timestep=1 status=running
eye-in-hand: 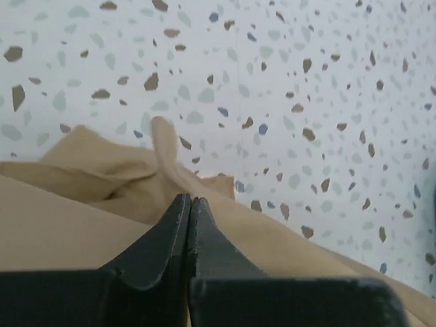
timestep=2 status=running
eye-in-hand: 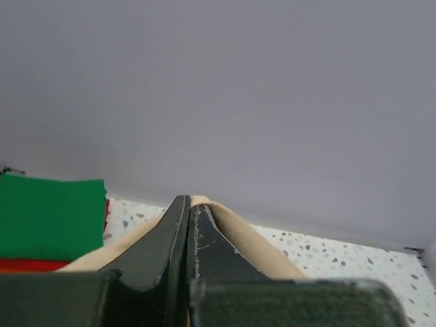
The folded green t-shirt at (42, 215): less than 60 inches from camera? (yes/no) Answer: Yes.
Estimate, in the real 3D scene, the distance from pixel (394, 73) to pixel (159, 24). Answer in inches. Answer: Going straight from pixel (394, 73) to pixel (159, 24) covers 18.7 inches.
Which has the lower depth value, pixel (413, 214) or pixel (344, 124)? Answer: Looking at pixel (413, 214) and pixel (344, 124), what sits nearer the lens is pixel (344, 124).
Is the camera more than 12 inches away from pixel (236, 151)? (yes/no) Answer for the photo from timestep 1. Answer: Yes.
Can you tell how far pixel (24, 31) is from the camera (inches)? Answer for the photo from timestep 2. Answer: From where the picture was taken, pixel (24, 31) is about 24.6 inches away.
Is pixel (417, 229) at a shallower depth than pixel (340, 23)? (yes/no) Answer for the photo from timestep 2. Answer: No.
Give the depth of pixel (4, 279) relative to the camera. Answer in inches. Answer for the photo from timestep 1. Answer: The camera's distance to pixel (4, 279) comes out to 1.3 inches.
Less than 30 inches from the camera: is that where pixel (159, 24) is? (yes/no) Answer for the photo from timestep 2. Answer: Yes.
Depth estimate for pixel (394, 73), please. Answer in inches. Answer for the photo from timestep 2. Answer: In camera coordinates, pixel (394, 73) has a depth of 27.1 inches.
